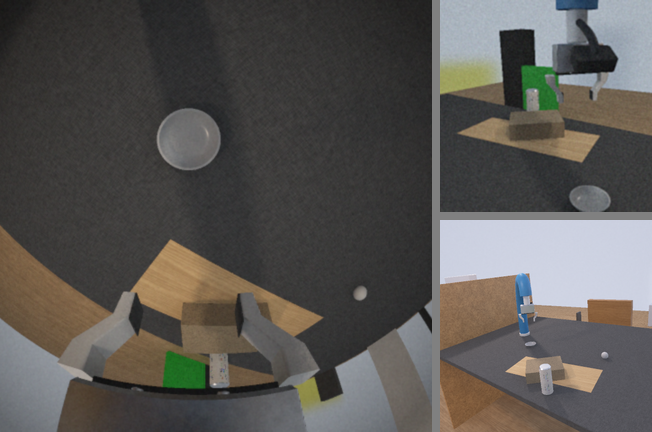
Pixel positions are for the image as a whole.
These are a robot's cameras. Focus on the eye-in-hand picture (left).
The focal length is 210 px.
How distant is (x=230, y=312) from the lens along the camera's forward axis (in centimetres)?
42.0

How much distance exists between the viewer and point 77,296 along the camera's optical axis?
1.54 meters

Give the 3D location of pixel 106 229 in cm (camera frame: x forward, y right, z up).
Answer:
(33.4, -19.2, -2.3)

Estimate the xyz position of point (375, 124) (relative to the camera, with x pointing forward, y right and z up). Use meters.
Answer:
(0.259, 0.271, 0.152)

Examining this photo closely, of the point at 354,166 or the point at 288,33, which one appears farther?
the point at 354,166

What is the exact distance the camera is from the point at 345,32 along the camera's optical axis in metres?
0.19

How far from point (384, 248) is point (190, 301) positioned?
0.48 meters

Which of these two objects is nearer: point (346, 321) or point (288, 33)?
point (288, 33)

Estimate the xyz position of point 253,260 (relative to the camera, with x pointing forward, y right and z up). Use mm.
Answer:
(381, 70, -83)

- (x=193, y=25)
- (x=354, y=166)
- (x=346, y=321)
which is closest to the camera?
(x=193, y=25)

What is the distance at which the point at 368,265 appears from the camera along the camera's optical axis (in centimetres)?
41.9

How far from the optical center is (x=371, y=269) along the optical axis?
0.43m

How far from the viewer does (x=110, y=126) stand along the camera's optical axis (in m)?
0.25

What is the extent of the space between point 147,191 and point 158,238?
0.09 m

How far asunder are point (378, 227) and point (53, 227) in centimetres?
67.7

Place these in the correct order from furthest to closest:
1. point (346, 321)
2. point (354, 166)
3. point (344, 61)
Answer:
point (346, 321), point (354, 166), point (344, 61)

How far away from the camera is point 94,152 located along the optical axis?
0.27 meters

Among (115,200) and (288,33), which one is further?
(115,200)

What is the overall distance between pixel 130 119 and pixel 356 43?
0.37 m

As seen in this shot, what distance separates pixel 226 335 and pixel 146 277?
0.705 ft

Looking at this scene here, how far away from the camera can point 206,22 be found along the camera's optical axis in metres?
0.19

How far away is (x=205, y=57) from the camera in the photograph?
21.5 cm

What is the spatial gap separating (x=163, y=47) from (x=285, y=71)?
16.5 centimetres
